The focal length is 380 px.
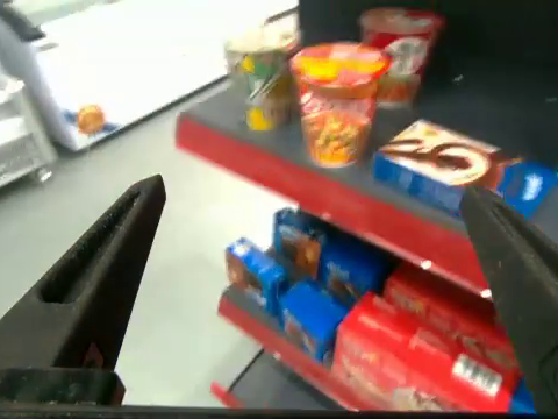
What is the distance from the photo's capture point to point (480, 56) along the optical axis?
0.524 meters

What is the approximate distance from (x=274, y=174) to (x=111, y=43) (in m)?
2.239

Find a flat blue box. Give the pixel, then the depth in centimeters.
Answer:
(457, 169), 35.8 centimeters

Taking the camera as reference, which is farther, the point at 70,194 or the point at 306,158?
the point at 70,194

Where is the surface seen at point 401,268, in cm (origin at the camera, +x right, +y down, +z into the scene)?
(21.4, 10.3, 67.3)

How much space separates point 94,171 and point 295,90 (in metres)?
2.069

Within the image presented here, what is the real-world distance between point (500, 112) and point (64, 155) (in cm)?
243.9

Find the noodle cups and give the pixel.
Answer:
(340, 99)

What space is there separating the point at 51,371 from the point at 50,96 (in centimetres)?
250.2

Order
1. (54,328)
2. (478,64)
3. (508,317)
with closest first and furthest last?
(54,328) → (508,317) → (478,64)

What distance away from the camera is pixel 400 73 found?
0.479m

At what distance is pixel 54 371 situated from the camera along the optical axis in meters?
0.066

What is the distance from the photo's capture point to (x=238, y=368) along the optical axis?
1.356m

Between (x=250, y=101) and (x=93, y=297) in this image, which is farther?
(x=250, y=101)

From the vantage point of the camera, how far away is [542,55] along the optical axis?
48.1 centimetres

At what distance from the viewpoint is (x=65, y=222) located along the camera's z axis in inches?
76.63

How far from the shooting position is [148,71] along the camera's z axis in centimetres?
248.4

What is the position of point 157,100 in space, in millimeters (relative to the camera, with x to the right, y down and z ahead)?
(-869, -776, 2786)

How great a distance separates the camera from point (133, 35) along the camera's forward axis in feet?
7.553
